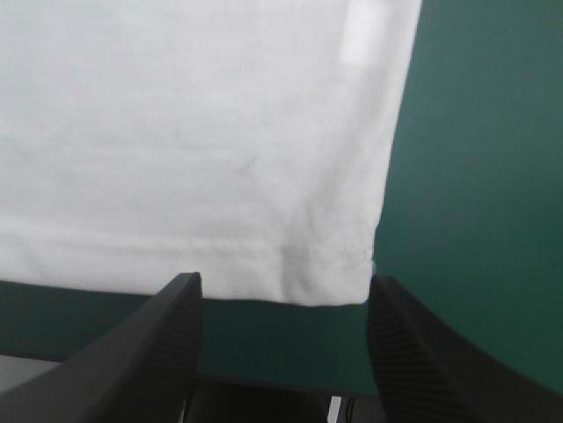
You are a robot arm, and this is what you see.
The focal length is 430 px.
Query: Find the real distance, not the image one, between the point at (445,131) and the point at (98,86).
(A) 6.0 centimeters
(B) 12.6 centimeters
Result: (B)
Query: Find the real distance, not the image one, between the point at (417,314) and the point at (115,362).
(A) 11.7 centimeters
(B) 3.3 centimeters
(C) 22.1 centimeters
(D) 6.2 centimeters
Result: (D)
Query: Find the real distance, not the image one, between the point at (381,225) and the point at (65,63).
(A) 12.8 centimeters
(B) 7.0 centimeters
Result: (A)
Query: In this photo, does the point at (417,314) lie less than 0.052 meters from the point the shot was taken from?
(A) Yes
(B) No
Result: (B)
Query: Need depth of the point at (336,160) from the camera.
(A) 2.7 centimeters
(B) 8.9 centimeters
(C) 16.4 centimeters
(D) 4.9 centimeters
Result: (C)
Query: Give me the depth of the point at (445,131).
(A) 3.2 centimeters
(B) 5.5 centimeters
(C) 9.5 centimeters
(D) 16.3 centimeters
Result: (D)
